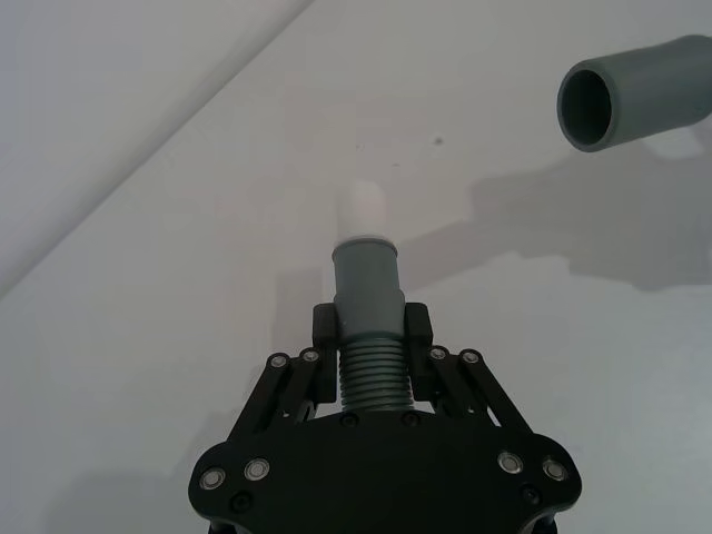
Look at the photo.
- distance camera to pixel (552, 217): 21 cm
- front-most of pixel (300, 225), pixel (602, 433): pixel (602, 433)
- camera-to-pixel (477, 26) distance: 28 cm
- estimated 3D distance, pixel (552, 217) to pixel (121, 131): 23 cm
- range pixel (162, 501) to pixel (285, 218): 13 cm
